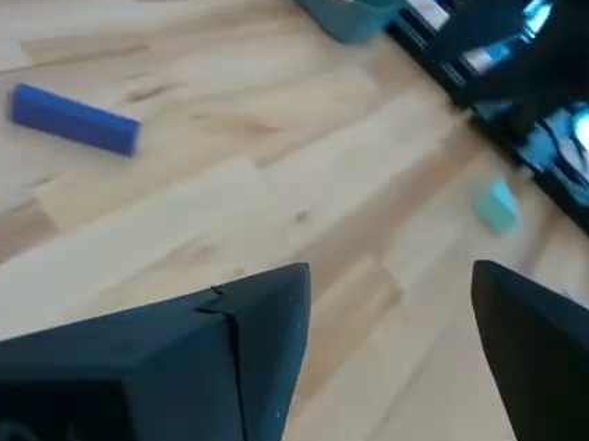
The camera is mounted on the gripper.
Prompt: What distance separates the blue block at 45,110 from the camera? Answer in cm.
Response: It's roughly 29.0 cm from the lens.

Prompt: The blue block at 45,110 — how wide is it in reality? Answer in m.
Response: My estimate is 0.026 m.

